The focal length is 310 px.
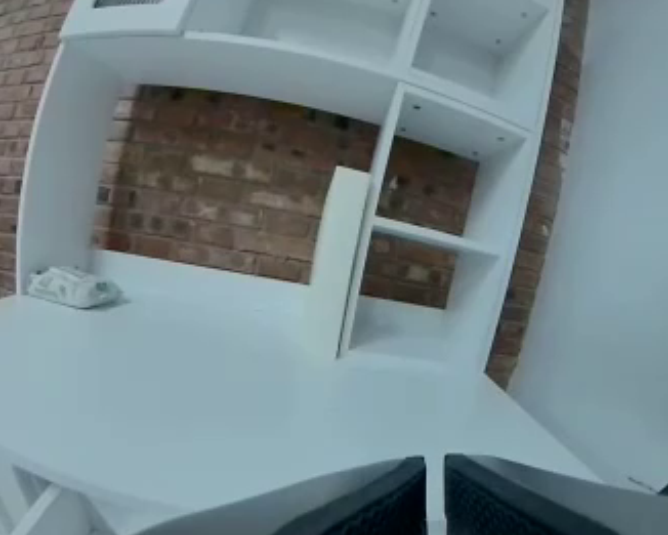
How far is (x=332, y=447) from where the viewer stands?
11.67 inches

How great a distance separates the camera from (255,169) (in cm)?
81.7

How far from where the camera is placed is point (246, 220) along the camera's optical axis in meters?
0.830

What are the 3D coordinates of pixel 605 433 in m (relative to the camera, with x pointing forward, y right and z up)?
(0.467, 0.611, -0.382)

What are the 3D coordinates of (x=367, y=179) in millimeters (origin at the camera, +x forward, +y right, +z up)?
(500, 51, 143)

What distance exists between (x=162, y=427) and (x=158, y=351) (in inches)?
7.49

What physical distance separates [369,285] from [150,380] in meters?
0.579

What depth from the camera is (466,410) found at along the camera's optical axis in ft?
1.289

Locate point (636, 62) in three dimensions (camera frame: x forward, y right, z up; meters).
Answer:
(0.540, 0.787, 0.641)

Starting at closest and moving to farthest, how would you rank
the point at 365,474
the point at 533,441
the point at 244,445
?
the point at 365,474 < the point at 244,445 < the point at 533,441

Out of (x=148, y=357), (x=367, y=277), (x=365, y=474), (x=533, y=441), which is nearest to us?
(x=365, y=474)

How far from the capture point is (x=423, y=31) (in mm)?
697

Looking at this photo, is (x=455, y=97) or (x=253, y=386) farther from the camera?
(x=455, y=97)

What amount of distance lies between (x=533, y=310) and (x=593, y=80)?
804mm

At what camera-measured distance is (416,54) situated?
2.325 ft

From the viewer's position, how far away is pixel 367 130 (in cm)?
80.5

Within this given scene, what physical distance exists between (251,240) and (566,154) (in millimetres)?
992

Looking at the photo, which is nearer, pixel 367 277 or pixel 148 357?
pixel 148 357

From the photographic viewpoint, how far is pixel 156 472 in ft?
0.741

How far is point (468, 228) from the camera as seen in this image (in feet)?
2.364

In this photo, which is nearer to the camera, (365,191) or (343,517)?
(343,517)

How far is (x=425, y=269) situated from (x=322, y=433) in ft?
1.999

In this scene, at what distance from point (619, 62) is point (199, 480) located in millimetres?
1300
